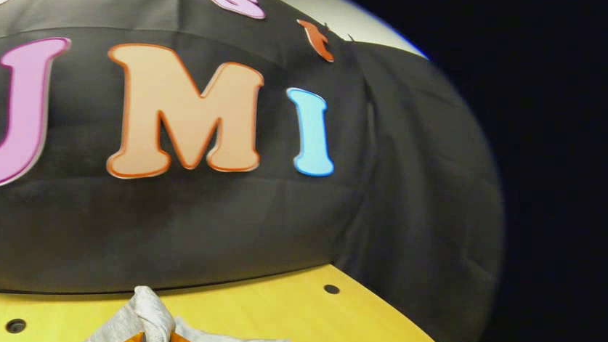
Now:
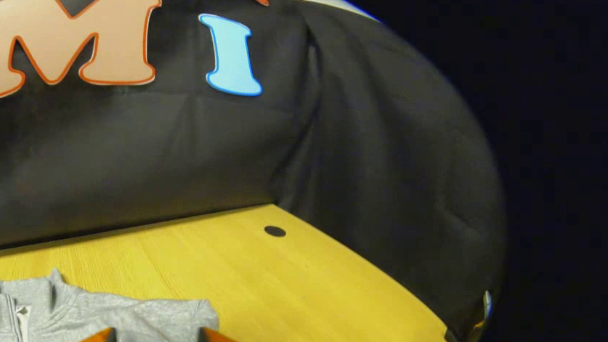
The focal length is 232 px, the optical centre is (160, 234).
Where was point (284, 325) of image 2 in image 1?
out of view
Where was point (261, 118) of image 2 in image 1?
[331, 195]
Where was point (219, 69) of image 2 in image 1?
[304, 152]
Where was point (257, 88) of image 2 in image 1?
[330, 168]
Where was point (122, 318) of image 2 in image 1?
out of view
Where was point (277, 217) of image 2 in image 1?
[333, 276]
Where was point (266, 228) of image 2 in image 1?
[325, 286]
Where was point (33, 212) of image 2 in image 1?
[157, 268]
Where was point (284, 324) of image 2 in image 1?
out of view
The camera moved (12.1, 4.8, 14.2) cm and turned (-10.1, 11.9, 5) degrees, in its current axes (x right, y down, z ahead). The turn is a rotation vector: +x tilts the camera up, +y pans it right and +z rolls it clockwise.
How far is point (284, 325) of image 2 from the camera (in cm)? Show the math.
Match in image 1: out of view, so can't triangulate
Depth by eye ~ 28.4 cm
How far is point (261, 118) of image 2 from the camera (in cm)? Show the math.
Match in image 1: (331, 195)
Lens distortion: too large to triangulate
Depth by eye ~ 47.7 cm
